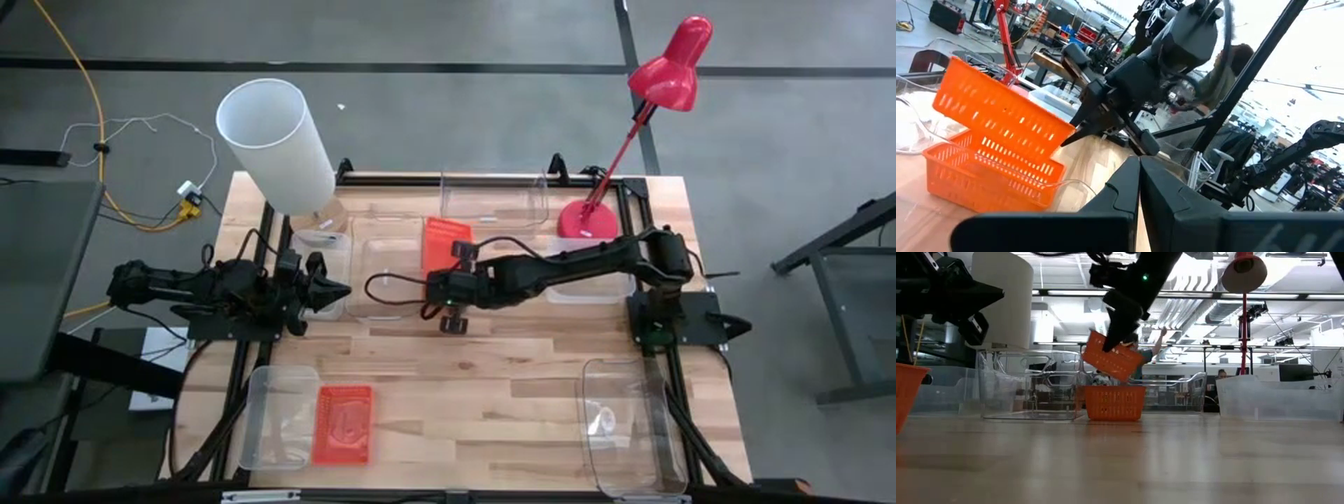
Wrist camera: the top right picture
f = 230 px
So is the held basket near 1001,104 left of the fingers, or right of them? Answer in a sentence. Aligning the TCP with the held basket near 1001,104 requires a shift to the left.
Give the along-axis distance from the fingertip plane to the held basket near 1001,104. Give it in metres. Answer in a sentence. Only counting the approach direction, the held basket near 1001,104 is forward of the fingertip plane by 0.16 m.
